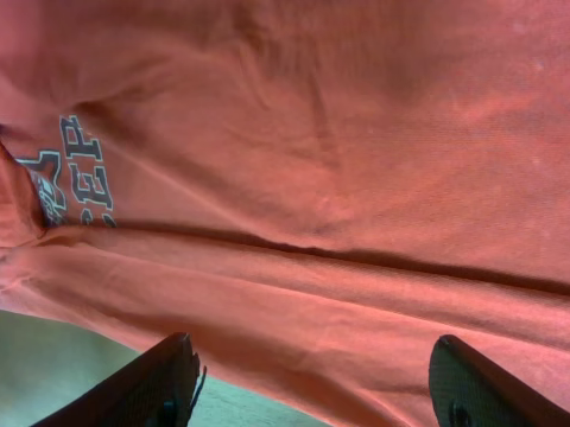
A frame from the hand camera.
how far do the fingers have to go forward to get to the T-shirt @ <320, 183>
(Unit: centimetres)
11.5
